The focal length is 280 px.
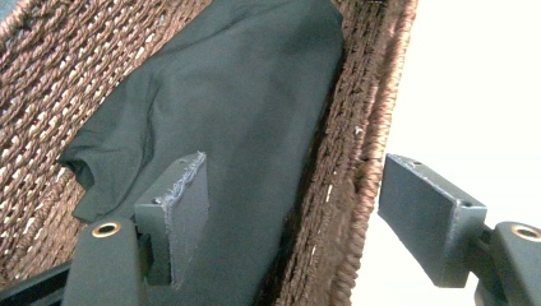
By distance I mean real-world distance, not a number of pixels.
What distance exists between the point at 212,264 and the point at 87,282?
0.492 ft

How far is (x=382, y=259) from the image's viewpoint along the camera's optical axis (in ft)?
0.736

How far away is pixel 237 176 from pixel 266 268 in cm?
7.0

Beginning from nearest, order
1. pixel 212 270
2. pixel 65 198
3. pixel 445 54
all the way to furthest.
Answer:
pixel 212 270 → pixel 65 198 → pixel 445 54

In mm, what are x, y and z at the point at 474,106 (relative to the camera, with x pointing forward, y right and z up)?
(262, 194, 45)

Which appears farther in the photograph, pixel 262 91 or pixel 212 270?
pixel 262 91

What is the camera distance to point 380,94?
0.147m

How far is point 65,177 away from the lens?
26.8 centimetres

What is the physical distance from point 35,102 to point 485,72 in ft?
1.343

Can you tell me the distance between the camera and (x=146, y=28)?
31.2 centimetres

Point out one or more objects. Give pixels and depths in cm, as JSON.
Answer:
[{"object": "cloth", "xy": [248, 96], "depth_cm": 22.7}, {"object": "table", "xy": [477, 83], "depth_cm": 26.9}]

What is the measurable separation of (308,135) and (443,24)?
209mm

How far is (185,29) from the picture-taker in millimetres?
288

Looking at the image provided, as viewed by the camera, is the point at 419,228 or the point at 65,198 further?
the point at 65,198

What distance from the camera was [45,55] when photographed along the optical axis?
0.219m

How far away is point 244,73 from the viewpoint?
230 millimetres

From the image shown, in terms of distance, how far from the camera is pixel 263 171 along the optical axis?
0.715 ft

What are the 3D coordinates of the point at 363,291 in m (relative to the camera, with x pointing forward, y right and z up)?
(0.218, 0.073, -0.109)
